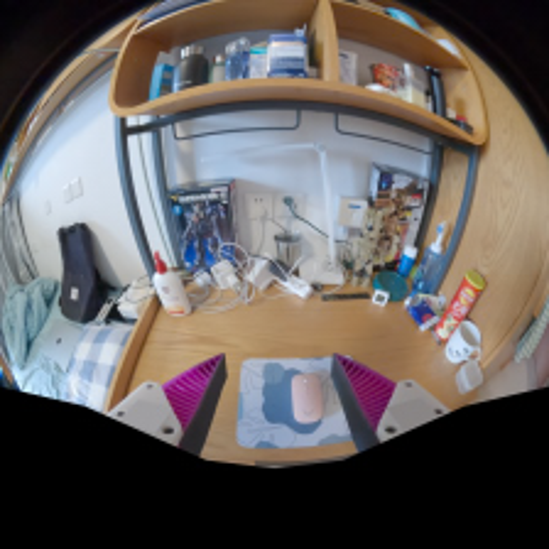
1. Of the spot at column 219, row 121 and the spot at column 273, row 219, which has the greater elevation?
the spot at column 219, row 121
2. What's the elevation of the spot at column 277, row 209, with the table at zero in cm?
about 20.3 centimetres
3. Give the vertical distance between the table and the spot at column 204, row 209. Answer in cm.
about 24.3 centimetres
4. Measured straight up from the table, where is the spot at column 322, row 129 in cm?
about 46.0 centimetres
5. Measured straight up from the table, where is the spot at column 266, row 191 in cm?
about 26.0 centimetres
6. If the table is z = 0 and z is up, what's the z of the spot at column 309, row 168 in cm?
about 33.5 centimetres
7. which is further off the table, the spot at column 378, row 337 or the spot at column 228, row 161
the spot at column 228, row 161
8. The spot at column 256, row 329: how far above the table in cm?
about 0.0 centimetres
